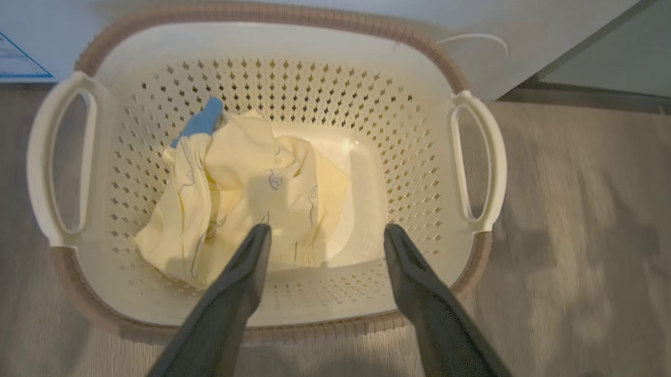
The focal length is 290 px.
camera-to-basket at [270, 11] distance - 21.9 cm
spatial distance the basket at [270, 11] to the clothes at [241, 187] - 14.8 cm
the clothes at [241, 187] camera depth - 26.7 cm
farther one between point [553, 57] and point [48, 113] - point [553, 57]
